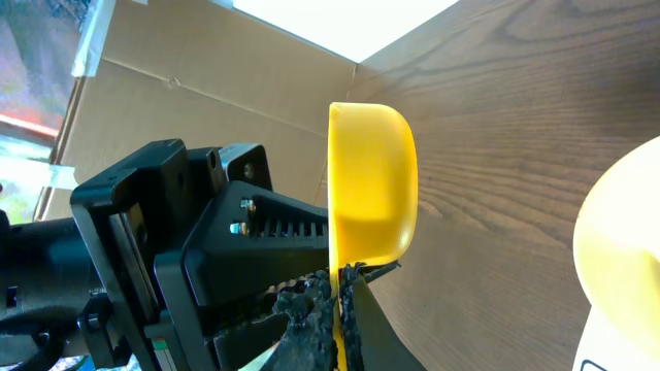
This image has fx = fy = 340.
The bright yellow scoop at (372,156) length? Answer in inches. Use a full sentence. The span of the bright yellow scoop at (372,156) along its longest direction is 2.0 inches.
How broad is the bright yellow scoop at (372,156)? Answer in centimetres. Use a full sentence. The width across the bright yellow scoop at (372,156) works out to 2.7 centimetres.
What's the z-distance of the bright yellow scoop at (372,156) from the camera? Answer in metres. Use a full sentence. The bright yellow scoop at (372,156) sits 0.099 metres from the camera.
